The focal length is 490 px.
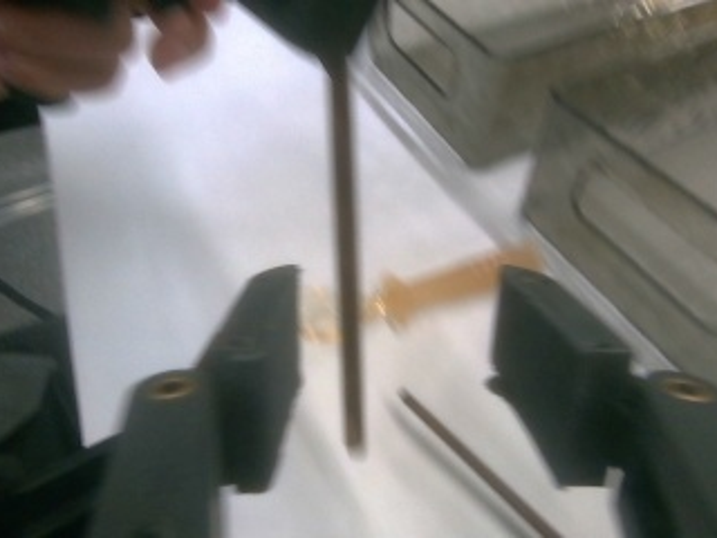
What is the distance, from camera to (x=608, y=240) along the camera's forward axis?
22.2 cm

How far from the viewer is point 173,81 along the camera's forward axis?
1.205 ft

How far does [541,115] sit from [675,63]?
68 mm

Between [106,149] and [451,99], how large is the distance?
0.745ft

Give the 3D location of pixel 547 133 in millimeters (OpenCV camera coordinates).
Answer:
(89, -64, 230)

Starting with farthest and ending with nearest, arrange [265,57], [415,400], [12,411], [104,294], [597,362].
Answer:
[265,57]
[12,411]
[104,294]
[415,400]
[597,362]

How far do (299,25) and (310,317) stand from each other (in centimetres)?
15.1

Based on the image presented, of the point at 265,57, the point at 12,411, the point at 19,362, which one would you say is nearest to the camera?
the point at 12,411

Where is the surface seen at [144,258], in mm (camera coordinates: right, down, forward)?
(-118, -6, 266)

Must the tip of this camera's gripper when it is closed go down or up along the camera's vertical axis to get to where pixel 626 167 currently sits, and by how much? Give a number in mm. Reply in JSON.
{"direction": "up", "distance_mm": 49}

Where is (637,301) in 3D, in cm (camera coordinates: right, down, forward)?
(12.6, 1.5, 22.1)

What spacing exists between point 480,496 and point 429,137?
8.60 inches

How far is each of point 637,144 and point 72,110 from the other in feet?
1.258

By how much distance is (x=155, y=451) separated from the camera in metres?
0.055

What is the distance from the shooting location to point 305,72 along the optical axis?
37.0 centimetres

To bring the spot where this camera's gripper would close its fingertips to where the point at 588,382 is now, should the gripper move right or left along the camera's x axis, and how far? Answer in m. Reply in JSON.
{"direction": "right", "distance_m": 0.024}

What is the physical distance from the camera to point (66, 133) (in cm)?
33.4

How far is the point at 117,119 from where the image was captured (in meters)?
0.340

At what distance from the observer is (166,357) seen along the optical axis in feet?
0.751

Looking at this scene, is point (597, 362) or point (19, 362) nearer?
point (597, 362)

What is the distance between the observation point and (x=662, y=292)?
8.10 inches

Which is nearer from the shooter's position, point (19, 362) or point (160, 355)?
point (160, 355)

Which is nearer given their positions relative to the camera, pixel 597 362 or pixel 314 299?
pixel 597 362

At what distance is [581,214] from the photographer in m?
0.231

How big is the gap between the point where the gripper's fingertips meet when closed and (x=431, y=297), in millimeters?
128

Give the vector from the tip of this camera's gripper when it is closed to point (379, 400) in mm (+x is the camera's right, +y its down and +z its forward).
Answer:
(2, 49, 100)

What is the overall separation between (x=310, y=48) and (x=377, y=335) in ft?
0.479
